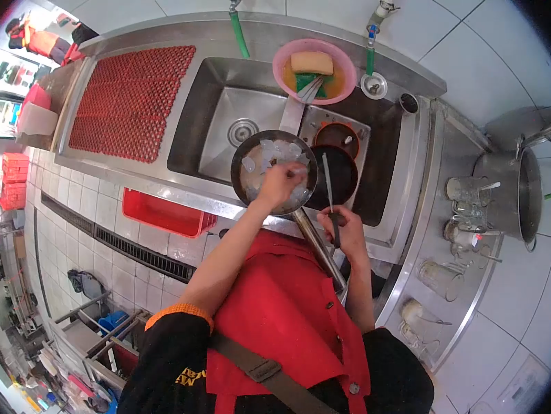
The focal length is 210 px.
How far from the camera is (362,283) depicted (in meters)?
0.388

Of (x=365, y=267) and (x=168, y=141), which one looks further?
(x=168, y=141)

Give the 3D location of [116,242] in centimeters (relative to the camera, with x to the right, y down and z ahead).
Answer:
(-142.8, 30.9, 150.0)

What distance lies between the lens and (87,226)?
4.836 ft

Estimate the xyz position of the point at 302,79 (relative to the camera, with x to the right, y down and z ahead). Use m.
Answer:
(0.080, -0.364, 0.523)

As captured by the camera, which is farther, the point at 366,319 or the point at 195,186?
the point at 195,186

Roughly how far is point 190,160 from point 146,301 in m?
1.541

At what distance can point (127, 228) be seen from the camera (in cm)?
146.3

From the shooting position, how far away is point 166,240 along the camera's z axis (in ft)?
4.783

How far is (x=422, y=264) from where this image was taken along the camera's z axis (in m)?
0.542

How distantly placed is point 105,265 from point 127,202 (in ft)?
3.177

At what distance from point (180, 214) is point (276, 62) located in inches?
37.29

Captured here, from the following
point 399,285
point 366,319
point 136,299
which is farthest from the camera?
point 136,299

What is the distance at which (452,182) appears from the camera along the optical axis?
0.508 metres

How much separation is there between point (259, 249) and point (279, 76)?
1.408 ft

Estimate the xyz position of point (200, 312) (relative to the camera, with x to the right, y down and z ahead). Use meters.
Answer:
(-0.117, 0.164, 0.285)

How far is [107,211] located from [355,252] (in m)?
1.933

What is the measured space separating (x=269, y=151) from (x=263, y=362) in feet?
1.577

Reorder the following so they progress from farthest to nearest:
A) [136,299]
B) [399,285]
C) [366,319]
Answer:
[136,299]
[399,285]
[366,319]

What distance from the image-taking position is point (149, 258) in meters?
1.506

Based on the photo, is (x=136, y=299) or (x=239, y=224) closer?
(x=239, y=224)

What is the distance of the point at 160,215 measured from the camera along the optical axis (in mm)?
1127

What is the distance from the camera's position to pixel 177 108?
547 mm
